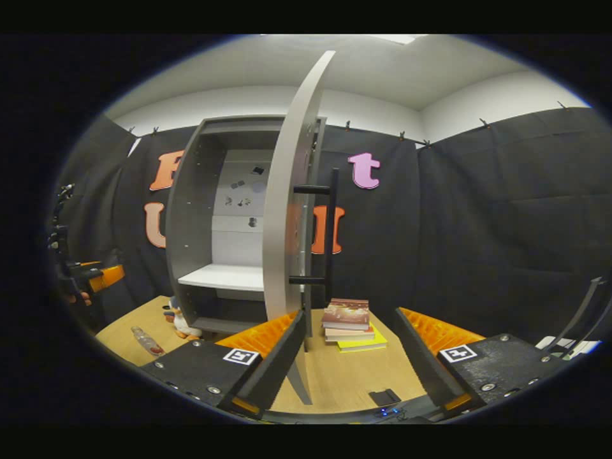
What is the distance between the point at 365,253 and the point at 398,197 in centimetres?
46.6

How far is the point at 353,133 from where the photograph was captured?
4.226 feet

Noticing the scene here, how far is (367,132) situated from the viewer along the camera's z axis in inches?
50.85

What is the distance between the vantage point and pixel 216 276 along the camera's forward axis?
2.214 feet

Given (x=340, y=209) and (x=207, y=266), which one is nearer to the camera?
(x=207, y=266)

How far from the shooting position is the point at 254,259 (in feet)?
2.86

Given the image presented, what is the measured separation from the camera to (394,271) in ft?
3.71

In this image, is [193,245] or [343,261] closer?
[193,245]

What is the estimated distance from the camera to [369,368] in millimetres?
426

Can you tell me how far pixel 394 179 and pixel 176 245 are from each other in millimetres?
1266

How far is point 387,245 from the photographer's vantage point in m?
1.15

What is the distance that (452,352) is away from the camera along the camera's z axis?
0.179 ft

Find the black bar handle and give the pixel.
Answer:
[329,235]

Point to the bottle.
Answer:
(146, 341)

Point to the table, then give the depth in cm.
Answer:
[345,377], 39.8 cm

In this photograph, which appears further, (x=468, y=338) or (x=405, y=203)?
(x=405, y=203)

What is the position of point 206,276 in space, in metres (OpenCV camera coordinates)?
(-0.369, 0.184, 0.657)

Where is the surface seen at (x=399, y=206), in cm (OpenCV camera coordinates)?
(58.7, -16.8, 118.1)

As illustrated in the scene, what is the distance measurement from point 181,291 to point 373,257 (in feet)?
3.33

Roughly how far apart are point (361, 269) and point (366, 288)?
134mm
